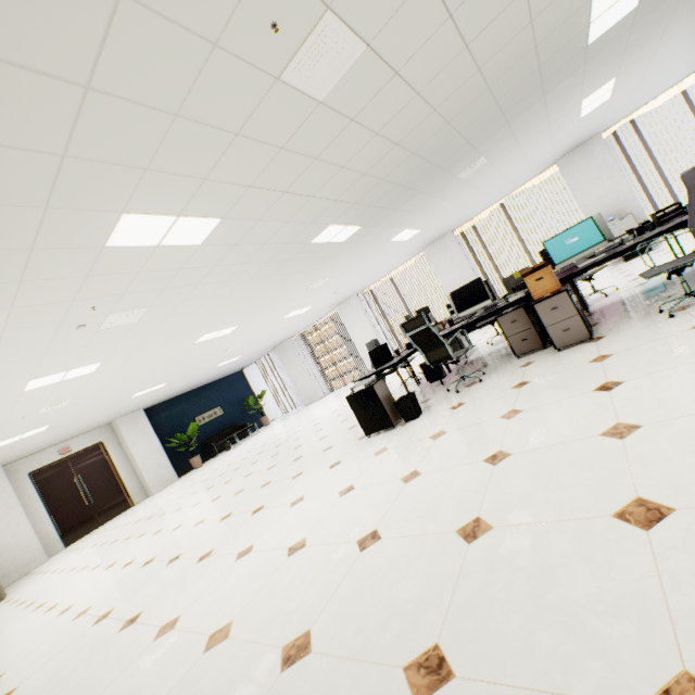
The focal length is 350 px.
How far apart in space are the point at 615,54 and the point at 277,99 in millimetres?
5051

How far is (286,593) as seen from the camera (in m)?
2.19

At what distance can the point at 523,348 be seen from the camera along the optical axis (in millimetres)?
4660

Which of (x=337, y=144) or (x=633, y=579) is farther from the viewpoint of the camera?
(x=337, y=144)

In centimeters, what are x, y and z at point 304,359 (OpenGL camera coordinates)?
(-190, -55, -1541)

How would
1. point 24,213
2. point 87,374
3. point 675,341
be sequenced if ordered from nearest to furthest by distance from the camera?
point 24,213, point 675,341, point 87,374

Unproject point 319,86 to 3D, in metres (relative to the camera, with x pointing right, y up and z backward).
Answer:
(-0.21, 1.94, -2.58)

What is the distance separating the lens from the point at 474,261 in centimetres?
1128

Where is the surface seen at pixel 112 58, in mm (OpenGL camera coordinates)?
(-1174, 1445, -1735)

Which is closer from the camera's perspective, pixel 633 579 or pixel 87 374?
pixel 633 579

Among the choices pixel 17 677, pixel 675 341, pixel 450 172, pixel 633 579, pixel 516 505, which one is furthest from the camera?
pixel 450 172

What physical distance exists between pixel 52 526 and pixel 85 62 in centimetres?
1331

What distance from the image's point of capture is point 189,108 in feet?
7.25

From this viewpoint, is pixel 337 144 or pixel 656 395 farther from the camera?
pixel 337 144

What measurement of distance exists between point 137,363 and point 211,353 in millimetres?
2822

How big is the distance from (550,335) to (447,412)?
1.51 metres

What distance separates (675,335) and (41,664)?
6194 mm

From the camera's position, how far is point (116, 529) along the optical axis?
8766 mm

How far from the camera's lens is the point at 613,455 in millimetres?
1865

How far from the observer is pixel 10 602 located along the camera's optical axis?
6.66 meters

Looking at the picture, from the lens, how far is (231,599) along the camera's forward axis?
2457 millimetres

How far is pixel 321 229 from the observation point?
5258 mm

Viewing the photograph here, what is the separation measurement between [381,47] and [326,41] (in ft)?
1.69
